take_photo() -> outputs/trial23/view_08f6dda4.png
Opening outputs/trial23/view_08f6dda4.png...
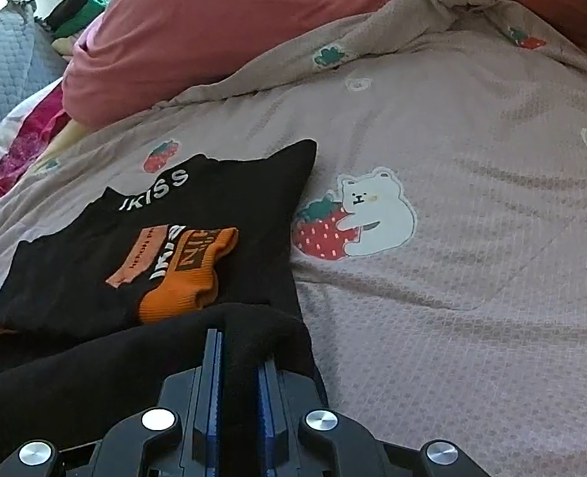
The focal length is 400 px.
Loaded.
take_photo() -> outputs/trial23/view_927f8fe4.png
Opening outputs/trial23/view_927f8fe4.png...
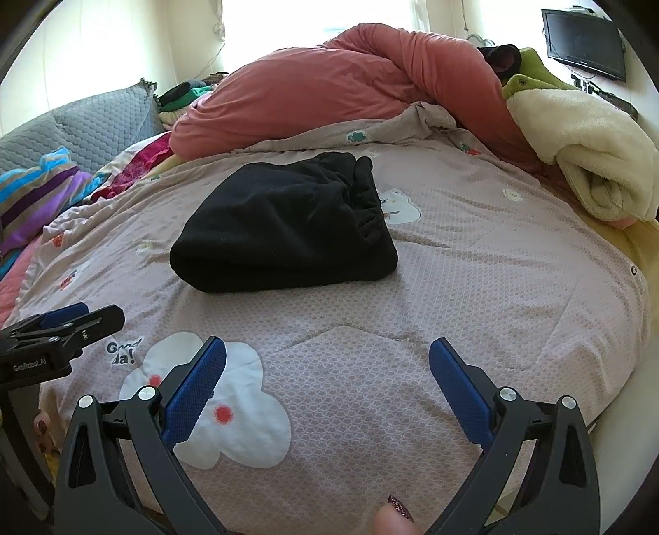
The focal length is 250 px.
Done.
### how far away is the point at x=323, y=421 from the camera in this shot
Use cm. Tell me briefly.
Close to 12.4 cm.

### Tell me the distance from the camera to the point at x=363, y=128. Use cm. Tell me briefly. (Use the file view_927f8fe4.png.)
Roughly 47.7 cm from the viewpoint.

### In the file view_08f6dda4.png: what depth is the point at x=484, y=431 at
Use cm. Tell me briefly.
It's roughly 14.4 cm from the lens.

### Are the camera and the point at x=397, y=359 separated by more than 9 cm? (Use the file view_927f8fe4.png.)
Yes.

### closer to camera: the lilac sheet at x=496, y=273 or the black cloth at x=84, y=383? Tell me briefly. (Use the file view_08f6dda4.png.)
The black cloth is the nearer one.

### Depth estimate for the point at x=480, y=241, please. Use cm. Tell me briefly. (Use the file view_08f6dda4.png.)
Close to 22.2 cm.

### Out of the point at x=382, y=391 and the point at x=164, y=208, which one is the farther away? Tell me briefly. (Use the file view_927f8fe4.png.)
The more distant is the point at x=164, y=208.

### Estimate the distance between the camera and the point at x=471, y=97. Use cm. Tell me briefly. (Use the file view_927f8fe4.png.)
Estimated at 35.4 cm.

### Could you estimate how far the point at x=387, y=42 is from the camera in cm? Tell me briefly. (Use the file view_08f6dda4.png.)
Maybe 44.8 cm.

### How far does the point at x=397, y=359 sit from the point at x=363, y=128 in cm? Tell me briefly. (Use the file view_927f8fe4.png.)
~48.8 cm

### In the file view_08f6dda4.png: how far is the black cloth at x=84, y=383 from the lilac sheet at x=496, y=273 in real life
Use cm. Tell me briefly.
It comes to 22.0 cm.

